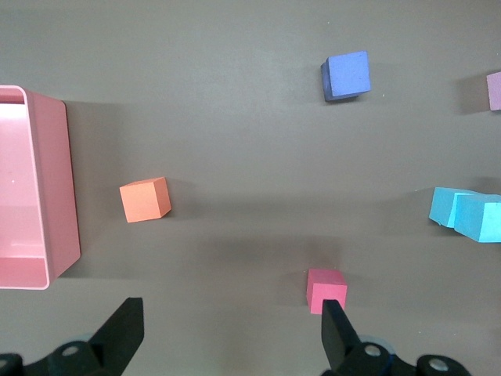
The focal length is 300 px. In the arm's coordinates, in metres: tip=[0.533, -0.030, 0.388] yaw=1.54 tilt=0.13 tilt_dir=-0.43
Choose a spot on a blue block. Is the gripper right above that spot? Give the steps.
Blue block: at (345, 72)
Where the gripper would land: (258, 179)
Gap right in the image ≈ 0.136 m
Gap up in the image ≈ 0.173 m
Image right, in the arm's axes = (cos(yaw), sin(yaw)) = (cos(1.54), sin(1.54)) = (0.031, 1.000)
Image up, in the arm's axes = (-sin(yaw), cos(yaw)) = (-1.000, 0.031)
Move = gap right × image right + gap up × image up = 0.136 × (0.031, 1.000) + 0.173 × (-1.000, 0.031) = (-0.169, 0.141) m
New position = tip + move = (0.533, -0.030) + (-0.169, 0.141) = (0.364, 0.111) m
Length of the move = √((-0.169)² + 0.141²) = 0.220 m
Lined up (within 0.02 m)? 0.220 ≥ 0.02, so no
